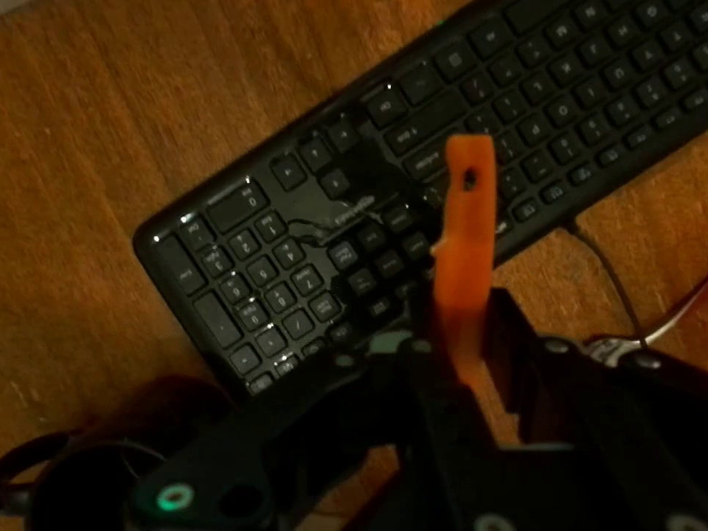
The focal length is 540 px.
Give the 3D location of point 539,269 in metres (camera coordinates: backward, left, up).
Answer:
(-0.342, -0.117, -0.003)

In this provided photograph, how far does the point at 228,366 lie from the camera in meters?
0.321

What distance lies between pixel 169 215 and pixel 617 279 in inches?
10.78

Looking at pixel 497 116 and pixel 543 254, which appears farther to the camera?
pixel 543 254

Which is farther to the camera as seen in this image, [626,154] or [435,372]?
[626,154]

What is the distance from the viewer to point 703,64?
0.309m

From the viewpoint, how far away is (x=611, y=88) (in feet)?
1.022

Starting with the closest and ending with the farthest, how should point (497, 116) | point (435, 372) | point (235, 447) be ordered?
point (235, 447) → point (435, 372) → point (497, 116)

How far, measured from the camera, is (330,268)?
0.318 meters

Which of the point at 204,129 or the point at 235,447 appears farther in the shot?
the point at 204,129

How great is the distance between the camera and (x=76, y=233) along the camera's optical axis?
331 millimetres

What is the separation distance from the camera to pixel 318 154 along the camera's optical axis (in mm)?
313

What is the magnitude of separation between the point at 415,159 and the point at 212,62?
0.134 m

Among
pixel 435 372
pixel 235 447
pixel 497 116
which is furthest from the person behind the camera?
pixel 497 116

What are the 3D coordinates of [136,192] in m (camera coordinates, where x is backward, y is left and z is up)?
(-0.330, 0.132, 0.044)

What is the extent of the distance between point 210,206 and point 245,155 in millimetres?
36

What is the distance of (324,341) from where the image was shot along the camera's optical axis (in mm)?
319

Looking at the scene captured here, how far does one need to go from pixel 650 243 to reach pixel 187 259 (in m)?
0.286

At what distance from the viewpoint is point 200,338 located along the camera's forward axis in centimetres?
32.0

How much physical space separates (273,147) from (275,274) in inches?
2.93

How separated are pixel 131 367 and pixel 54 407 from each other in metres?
0.055

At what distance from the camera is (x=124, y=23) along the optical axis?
0.319 m

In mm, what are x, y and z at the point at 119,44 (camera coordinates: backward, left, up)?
(-320, 138, 130)
